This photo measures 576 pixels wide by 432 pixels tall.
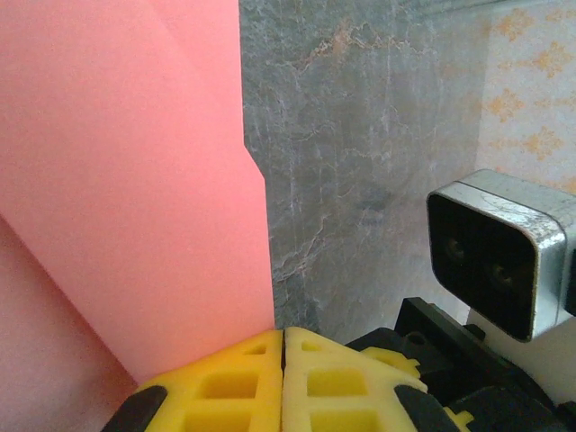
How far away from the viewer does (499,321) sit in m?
0.11

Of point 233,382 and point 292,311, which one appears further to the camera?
point 292,311

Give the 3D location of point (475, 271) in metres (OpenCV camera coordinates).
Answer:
(0.062, 0.018, 0.114)

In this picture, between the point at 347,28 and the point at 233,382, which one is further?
the point at 347,28

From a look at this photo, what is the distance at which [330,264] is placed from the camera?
0.518ft

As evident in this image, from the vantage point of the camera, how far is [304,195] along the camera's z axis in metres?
0.13

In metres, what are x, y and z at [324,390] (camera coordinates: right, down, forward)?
(0.008, 0.035, 0.071)

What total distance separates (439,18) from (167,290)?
311 millimetres

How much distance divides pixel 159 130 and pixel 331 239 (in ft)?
0.35

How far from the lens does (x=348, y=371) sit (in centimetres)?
7.0

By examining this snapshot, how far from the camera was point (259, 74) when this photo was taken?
0.10 m

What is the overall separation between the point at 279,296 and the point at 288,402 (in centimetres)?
6.6

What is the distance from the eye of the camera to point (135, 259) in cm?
6.3

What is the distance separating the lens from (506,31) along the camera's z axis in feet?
2.08

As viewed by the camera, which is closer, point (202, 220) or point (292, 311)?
point (202, 220)

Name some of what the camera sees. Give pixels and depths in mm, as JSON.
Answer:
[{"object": "paper", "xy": [135, 180], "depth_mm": 61}]

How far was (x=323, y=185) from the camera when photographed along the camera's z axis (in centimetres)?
14.4
